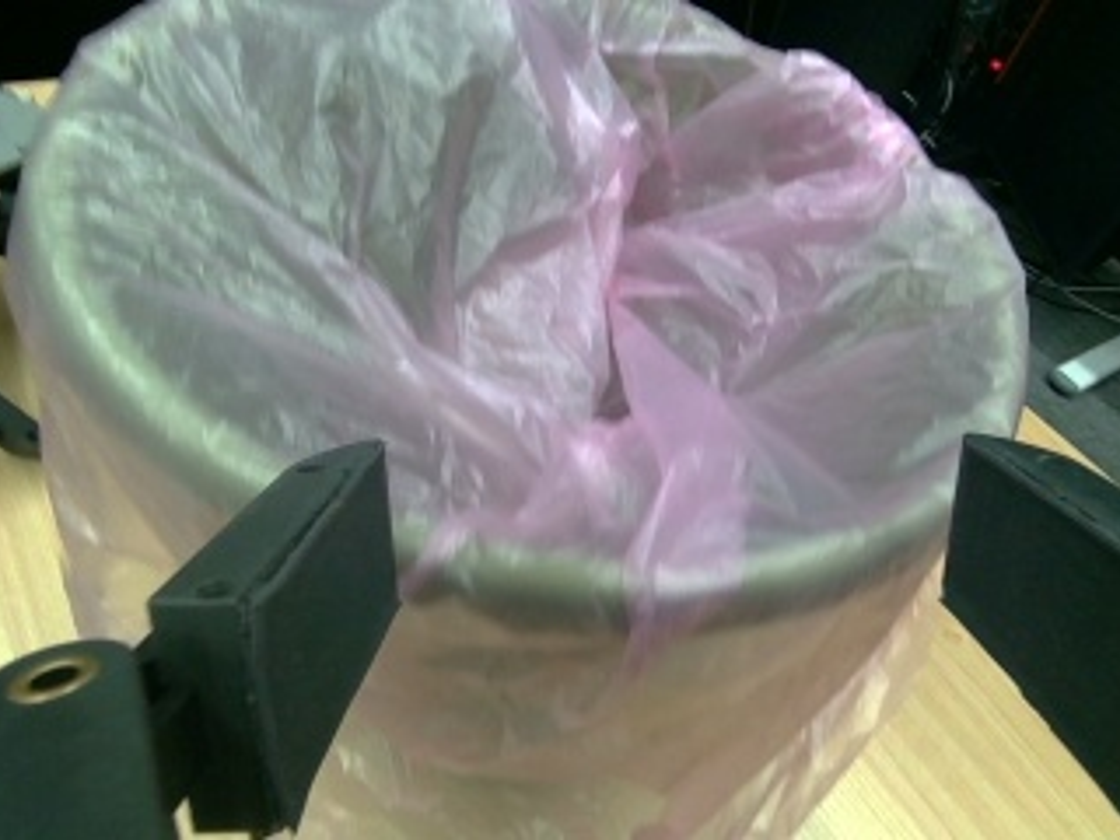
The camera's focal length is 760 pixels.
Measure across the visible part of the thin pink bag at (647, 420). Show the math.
Actual size ~ 19.5 cm
Edges: (43, 420), (1013, 420)
Size in pixels = 1013 - 43 = 970 px
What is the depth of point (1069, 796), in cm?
31.7
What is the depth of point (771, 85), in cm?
22.5
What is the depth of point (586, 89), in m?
0.214
